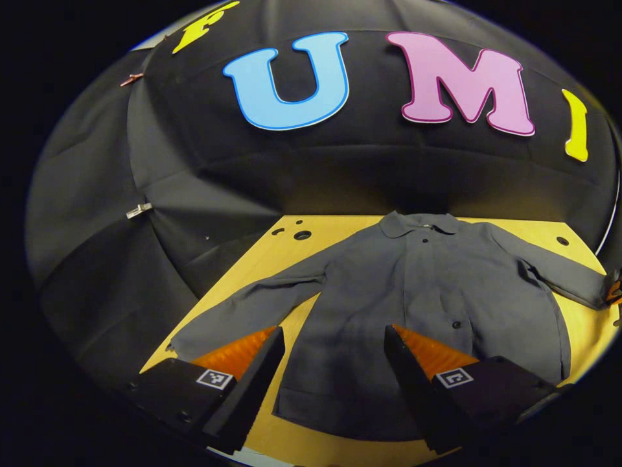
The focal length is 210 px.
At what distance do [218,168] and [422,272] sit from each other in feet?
2.321

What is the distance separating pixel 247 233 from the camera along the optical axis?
31.55 inches

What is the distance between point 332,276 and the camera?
1.362ft

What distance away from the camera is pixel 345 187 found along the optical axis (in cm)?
58.4

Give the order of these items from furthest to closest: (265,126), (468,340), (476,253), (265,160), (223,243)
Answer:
(223,243)
(265,160)
(265,126)
(476,253)
(468,340)

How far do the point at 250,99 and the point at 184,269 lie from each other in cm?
69.8

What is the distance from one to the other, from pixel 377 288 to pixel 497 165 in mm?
470

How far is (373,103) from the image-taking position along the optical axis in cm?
35.8

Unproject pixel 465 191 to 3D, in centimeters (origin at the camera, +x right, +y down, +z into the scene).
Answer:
(41.4, -13.7, 43.9)

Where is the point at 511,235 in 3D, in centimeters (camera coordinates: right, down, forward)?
(49.3, 0.0, 33.4)

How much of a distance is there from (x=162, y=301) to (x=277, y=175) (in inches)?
26.82

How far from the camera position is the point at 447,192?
0.467 m

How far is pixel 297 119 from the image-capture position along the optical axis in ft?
1.449

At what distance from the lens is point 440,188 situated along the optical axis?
466 mm

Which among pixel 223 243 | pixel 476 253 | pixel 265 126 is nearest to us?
pixel 476 253

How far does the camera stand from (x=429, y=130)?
0.357 metres

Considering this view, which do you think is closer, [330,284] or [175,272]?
[330,284]

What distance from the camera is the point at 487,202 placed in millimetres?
430

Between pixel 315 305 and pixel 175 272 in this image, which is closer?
pixel 315 305

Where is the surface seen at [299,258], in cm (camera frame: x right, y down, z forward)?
(-3.2, 7.3, 53.3)

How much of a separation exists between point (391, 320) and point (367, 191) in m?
0.409

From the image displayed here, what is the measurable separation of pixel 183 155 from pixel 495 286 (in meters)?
0.988

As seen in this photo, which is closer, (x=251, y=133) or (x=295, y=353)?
(x=295, y=353)
